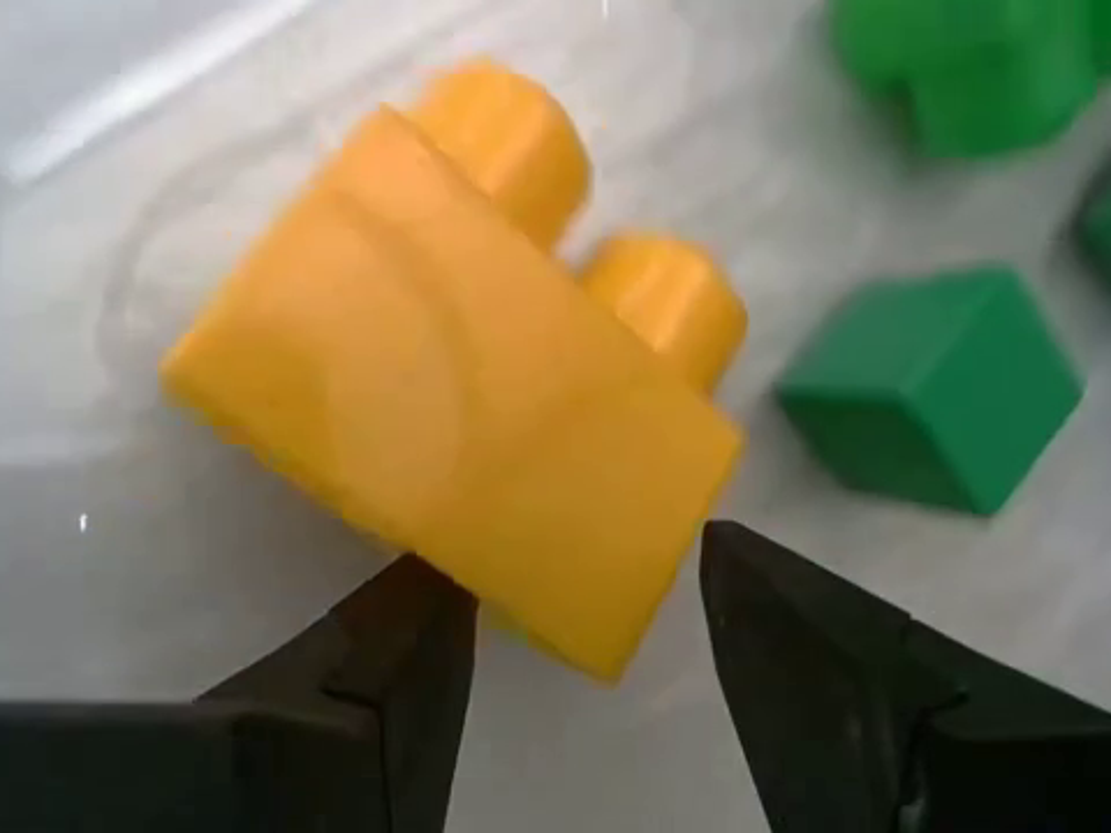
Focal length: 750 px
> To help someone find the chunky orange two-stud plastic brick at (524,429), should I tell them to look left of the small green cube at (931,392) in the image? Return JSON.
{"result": "yes"}
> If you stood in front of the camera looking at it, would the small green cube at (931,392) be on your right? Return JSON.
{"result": "no"}
